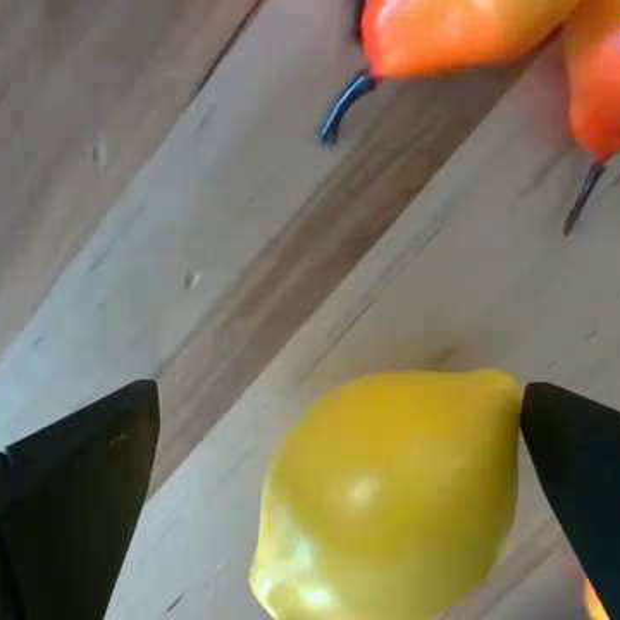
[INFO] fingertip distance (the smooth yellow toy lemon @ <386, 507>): 2.3 cm
